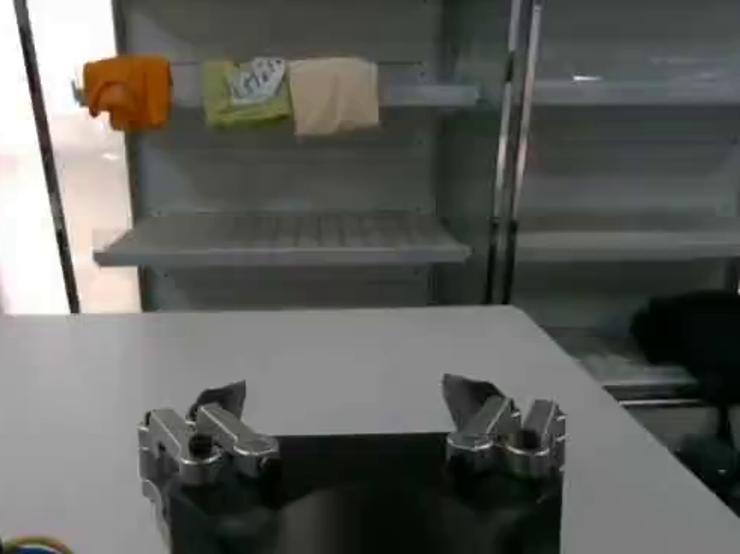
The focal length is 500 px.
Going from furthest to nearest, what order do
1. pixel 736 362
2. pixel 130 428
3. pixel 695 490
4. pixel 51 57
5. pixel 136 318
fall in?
pixel 51 57
pixel 736 362
pixel 136 318
pixel 130 428
pixel 695 490

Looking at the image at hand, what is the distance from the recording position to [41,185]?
65.79 inches

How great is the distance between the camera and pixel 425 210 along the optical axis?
1.577m

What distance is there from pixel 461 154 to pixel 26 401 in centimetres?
117.8

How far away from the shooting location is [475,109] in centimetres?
121.2

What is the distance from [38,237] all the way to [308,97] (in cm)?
126.9

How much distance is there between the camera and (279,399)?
0.461 m

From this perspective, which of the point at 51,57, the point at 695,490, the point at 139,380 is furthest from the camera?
the point at 51,57

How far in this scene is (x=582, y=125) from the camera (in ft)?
5.096

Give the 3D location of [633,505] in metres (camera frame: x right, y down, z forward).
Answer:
(0.180, 0.156, 0.348)

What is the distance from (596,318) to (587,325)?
0.040 meters

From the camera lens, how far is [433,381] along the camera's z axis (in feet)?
1.644

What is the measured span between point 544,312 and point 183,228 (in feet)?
3.843

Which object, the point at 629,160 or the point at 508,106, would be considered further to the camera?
the point at 629,160

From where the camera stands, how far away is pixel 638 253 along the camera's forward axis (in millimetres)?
1276

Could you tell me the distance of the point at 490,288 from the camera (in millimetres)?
1170

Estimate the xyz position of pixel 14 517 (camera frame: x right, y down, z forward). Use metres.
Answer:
(-0.238, 0.161, 0.312)

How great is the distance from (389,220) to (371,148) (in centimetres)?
23.0

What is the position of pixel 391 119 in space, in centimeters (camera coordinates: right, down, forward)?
(5.8, -46.1, 148.1)

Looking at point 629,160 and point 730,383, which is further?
point 629,160

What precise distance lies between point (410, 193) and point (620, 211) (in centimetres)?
67.3

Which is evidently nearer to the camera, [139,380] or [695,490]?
[695,490]

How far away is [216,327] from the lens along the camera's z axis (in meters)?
0.609
